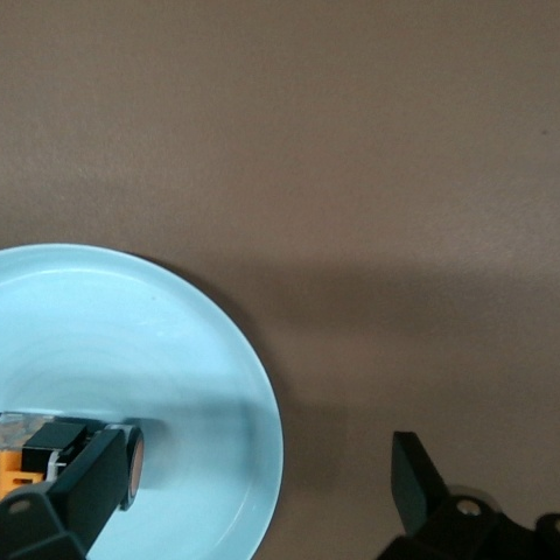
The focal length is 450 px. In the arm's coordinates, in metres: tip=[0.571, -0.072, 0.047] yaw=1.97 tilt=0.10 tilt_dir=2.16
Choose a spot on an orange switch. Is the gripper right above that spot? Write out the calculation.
Orange switch: pixel (9, 461)
Going straight down, the gripper lands at: (256, 414)
Gap right in the picture: about -0.097 m
Gap up in the picture: about -0.006 m
Picture right, in the arm's axes = (cos(yaw), sin(yaw)) = (cos(1.97), sin(1.97)) = (-0.389, 0.921)
Picture up, in the arm's axes = (-sin(yaw), cos(yaw)) = (-0.921, -0.389)
Move = gap right * picture right + gap up * picture up = -0.097 * (-0.389, 0.921) + (-0.006) * (-0.921, -0.389) = (0.043, -0.087) m
Goal = tip + move = (0.571, -0.072) + (0.043, -0.087) = (0.614, -0.159) m
Distance to move = sqrt(0.043^2 + (-0.087)^2) = 0.097 m
Lined up (within 0.02 m)? 0.097 >= 0.02, so no
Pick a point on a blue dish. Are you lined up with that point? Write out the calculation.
Blue dish: pixel (145, 338)
Going straight down, the gripper lands at: (256, 414)
Gap right in the picture: about -0.050 m
Gap up in the picture: about 0.035 m
Picture right, in the arm's axes = (cos(yaw), sin(yaw)) = (cos(1.97), sin(1.97)) = (-0.389, 0.921)
Picture up, in the arm's axes = (-sin(yaw), cos(yaw)) = (-0.921, -0.389)
Move = gap right * picture right + gap up * picture up = -0.050 * (-0.389, 0.921) + 0.035 * (-0.921, -0.389) = (-0.013, -0.060) m
Goal = tip + move = (0.571, -0.072) + (-0.013, -0.060) = (0.558, -0.132) m
Distance to move = sqrt((-0.013)^2 + (-0.060)^2) = 0.061 m
Lined up (within 0.02 m)? 0.061 >= 0.02, so no
